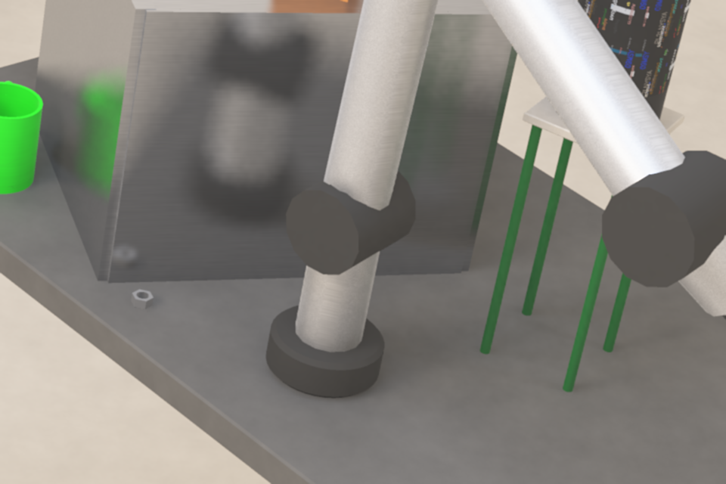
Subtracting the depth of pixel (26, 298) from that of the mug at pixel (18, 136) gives -1.34 meters.
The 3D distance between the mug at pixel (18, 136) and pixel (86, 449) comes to 1.13 meters.
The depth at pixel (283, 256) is 2.33 meters.
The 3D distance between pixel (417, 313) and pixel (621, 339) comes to 0.18 meters.
